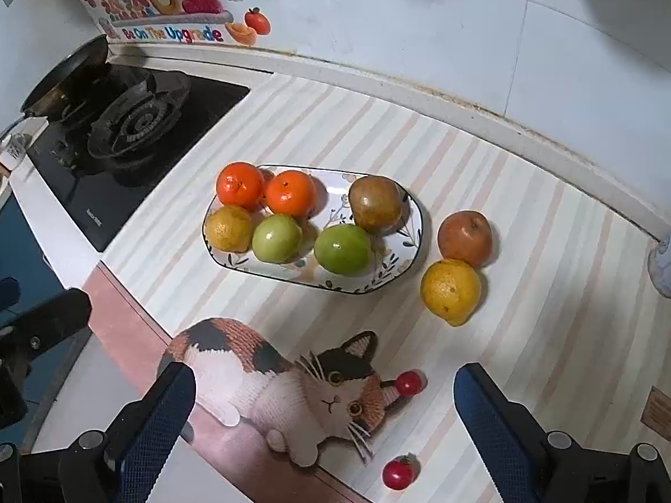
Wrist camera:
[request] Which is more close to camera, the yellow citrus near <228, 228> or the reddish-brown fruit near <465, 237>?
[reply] the reddish-brown fruit
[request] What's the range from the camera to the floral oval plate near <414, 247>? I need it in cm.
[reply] approximately 37.5 cm
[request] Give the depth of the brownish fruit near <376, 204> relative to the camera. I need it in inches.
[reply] approximately 14.3 in
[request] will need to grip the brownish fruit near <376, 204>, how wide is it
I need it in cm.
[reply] approximately 6.4 cm
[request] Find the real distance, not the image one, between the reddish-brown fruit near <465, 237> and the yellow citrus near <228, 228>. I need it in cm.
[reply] approximately 26.0 cm
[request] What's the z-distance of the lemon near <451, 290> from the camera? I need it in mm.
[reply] approximately 320 mm
